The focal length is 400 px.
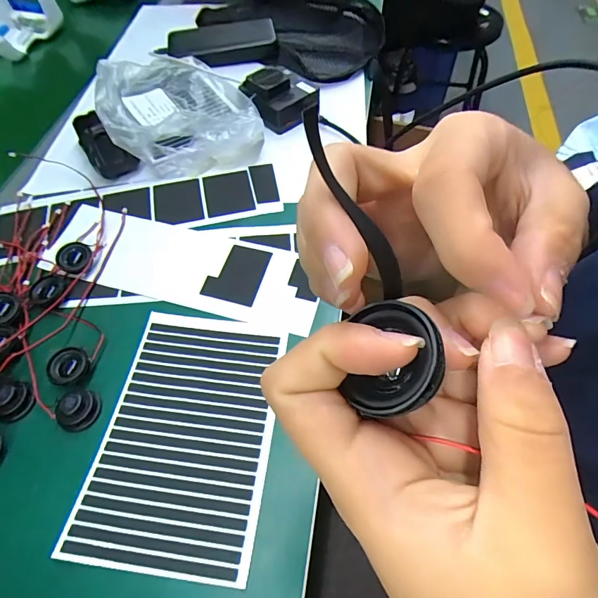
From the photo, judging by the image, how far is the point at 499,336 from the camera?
0.345 feet

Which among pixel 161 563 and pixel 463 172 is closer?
pixel 463 172

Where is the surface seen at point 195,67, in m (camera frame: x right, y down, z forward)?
(-0.133, -0.297, 0.514)

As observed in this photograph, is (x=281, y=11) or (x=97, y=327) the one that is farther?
(x=281, y=11)

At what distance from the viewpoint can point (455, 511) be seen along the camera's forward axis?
0.306 feet

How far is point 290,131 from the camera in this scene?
48.3cm

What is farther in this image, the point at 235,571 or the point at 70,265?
the point at 70,265

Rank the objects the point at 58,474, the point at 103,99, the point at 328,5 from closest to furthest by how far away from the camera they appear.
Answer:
the point at 58,474
the point at 103,99
the point at 328,5

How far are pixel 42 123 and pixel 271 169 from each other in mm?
551

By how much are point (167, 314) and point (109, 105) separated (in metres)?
0.277

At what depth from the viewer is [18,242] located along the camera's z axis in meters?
0.392

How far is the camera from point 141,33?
67.8 cm

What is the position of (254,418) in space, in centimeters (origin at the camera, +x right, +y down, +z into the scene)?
(-3.3, 8.9, 29.8)

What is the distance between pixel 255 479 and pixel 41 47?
29.07 inches

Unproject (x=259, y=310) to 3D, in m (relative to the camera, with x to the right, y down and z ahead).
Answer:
(-0.034, 0.010, 0.347)

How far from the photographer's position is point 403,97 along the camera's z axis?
1.552 meters

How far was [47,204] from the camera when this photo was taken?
0.422 m

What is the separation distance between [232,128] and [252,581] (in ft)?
1.281

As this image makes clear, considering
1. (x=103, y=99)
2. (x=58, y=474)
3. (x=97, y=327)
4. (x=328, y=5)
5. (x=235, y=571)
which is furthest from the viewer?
(x=328, y=5)

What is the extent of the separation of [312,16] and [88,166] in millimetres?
439

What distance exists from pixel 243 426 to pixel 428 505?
0.717 feet

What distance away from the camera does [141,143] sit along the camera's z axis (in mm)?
420

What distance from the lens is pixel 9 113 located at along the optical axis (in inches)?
27.49
